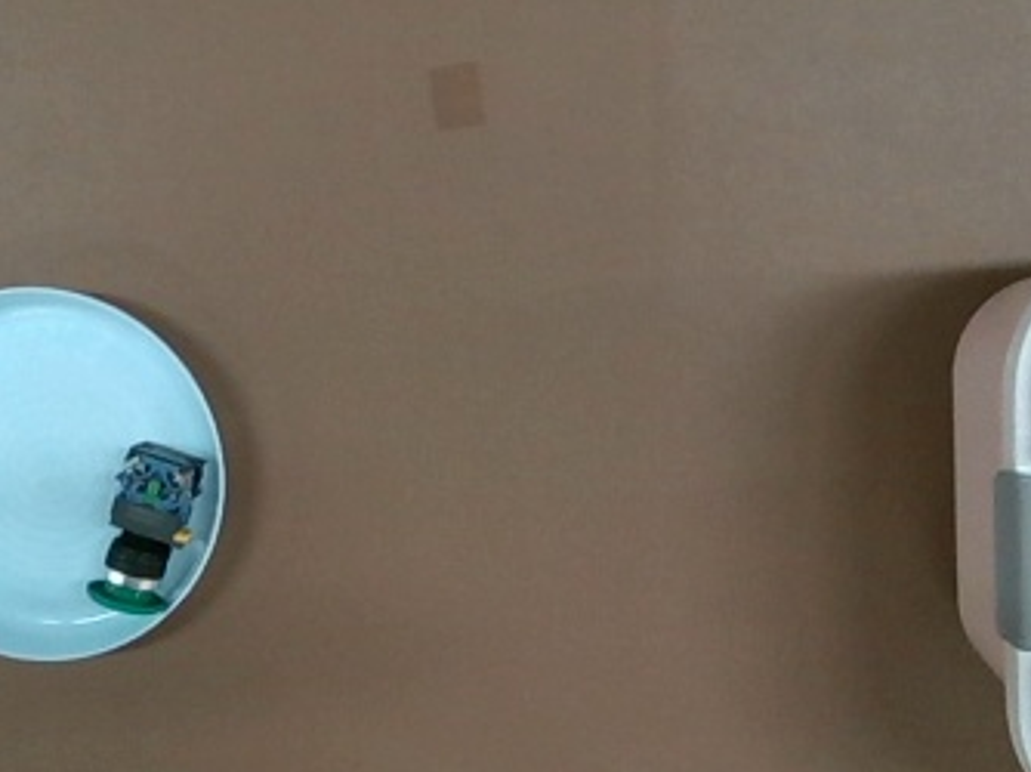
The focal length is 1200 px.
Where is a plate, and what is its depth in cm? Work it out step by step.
Pixel: (1, 412)
Edge pixels: (40, 288), (40, 659)
Size in the image = 659 - 288 = 371 px
Physical size ≈ 18.5 cm
Distance = focal length × physical size / size in the image = 1200 × 18.5 / 371 = 59.8 cm
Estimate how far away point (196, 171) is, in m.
0.580
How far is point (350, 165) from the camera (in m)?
0.576
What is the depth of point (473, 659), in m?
0.598
